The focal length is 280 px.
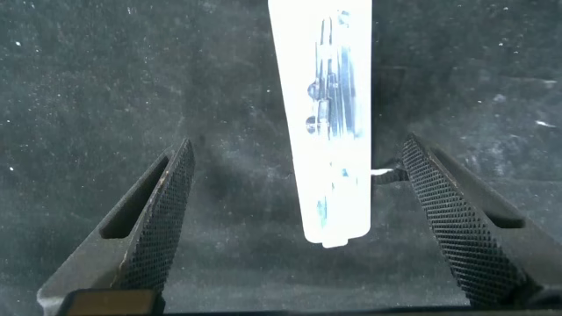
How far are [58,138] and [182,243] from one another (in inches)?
3.26

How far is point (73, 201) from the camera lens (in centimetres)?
14.5

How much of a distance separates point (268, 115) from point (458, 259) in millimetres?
88

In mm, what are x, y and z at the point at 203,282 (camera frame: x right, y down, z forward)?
(-47, 82, 184)

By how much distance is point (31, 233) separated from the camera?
154mm

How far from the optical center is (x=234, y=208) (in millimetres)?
154

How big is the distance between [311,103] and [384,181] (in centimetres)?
6.6

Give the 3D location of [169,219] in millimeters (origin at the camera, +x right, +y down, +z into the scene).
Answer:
(-36, 21, 96)

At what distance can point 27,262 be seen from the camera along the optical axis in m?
0.164

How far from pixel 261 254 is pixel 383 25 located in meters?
0.139

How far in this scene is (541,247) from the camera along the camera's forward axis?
0.067 metres

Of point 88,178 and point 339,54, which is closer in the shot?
point 339,54

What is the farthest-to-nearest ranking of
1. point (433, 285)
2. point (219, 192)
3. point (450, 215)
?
1. point (433, 285)
2. point (219, 192)
3. point (450, 215)

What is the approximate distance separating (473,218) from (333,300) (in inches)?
6.07

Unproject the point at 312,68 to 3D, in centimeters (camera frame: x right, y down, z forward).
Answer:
(1.4, -3.4, 10.9)

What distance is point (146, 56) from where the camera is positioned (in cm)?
11.2

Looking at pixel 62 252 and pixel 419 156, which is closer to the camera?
pixel 419 156

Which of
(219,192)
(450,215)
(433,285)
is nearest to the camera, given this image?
(450,215)

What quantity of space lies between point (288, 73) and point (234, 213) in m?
0.083

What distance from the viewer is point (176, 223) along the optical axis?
10.1 centimetres

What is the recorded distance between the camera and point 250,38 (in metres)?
0.112

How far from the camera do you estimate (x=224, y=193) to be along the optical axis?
0.149 m

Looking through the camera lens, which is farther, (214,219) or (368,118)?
(214,219)
